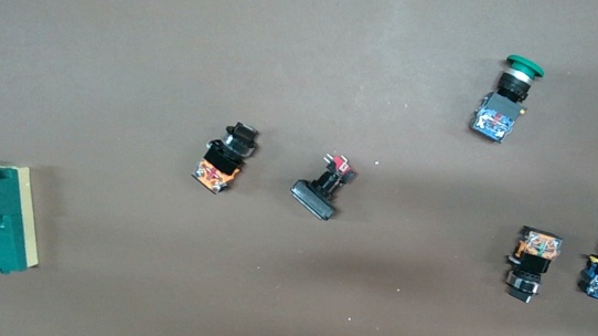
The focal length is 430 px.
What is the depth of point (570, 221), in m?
0.454
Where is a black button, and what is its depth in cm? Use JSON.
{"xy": [318, 187], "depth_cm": 44.9}
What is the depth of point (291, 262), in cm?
49.4
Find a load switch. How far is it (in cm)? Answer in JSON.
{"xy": [18, 218], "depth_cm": 49.0}
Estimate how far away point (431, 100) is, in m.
0.440
